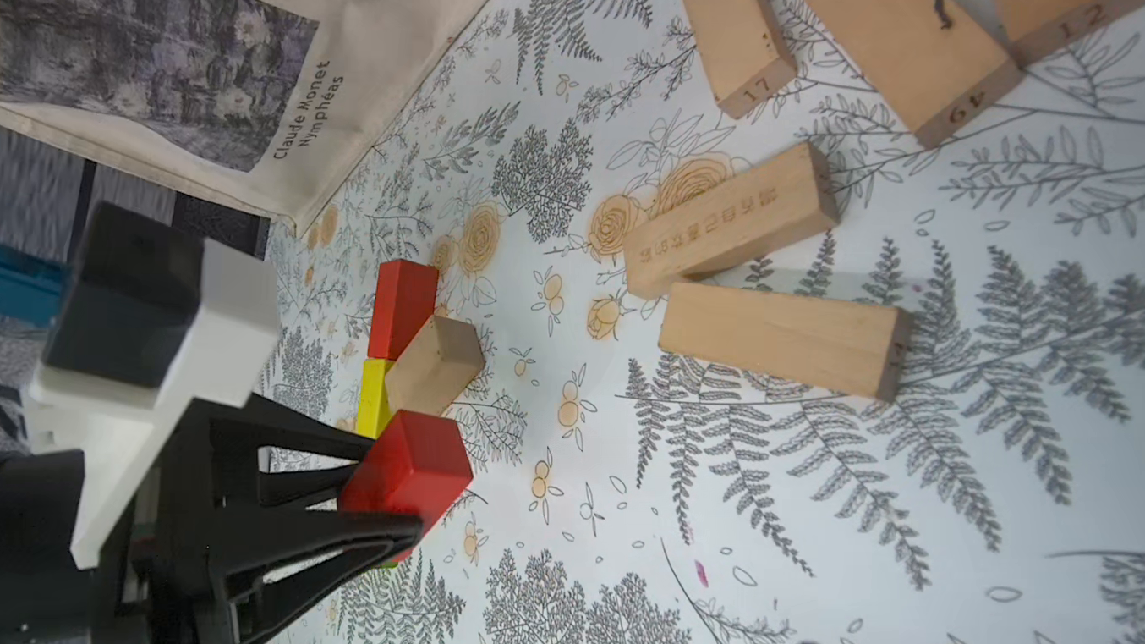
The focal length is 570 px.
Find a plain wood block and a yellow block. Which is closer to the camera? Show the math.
Plain wood block: pixel (434, 362), depth ≈ 31.1 cm
Yellow block: pixel (375, 397), depth ≈ 35.7 cm
Depths: 31.1 < 35.7
Answer: plain wood block
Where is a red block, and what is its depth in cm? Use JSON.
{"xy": [402, 306], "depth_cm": 36.1}
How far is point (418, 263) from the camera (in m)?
0.40
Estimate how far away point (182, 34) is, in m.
0.35
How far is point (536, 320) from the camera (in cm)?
29.4
